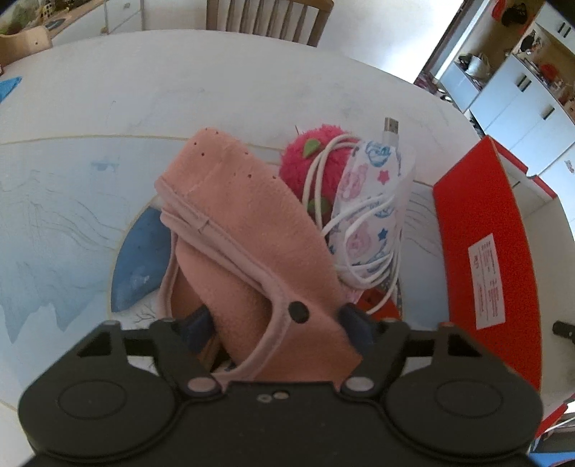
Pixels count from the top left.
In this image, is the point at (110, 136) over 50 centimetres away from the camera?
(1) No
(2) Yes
(1)
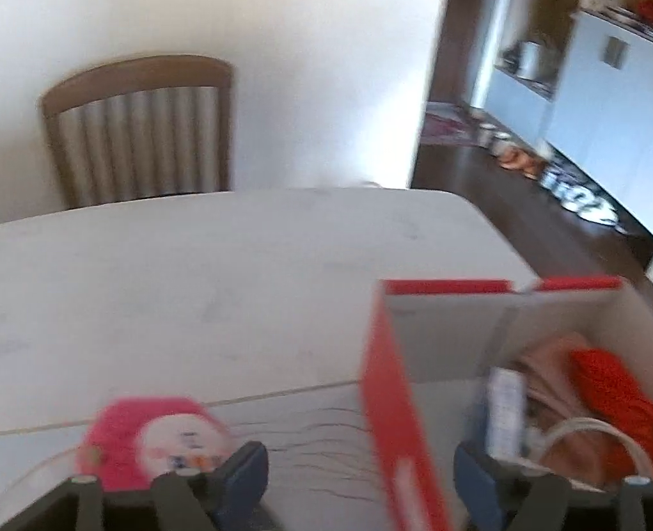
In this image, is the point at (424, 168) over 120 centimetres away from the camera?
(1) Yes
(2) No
(1)
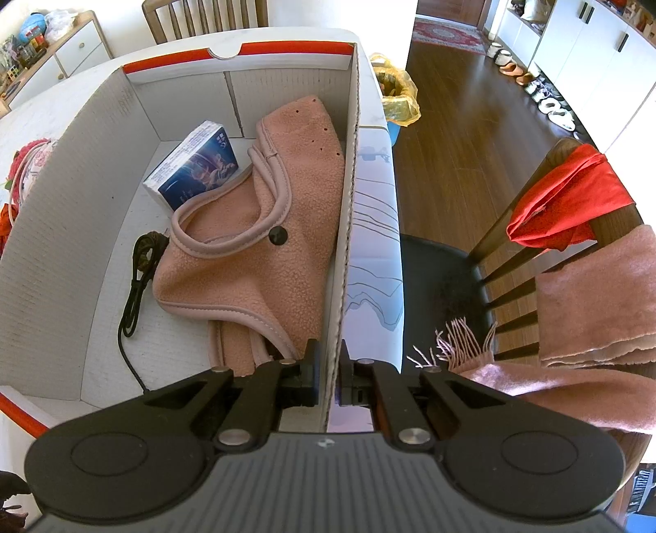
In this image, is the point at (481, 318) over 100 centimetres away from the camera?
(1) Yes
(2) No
(2)
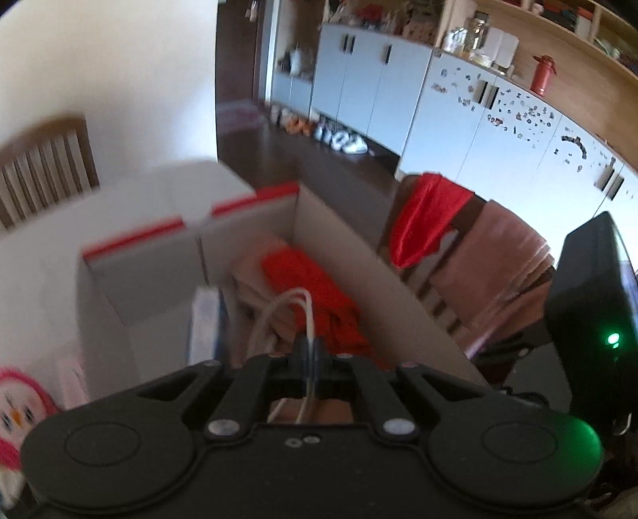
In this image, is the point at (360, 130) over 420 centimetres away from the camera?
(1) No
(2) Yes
(1)
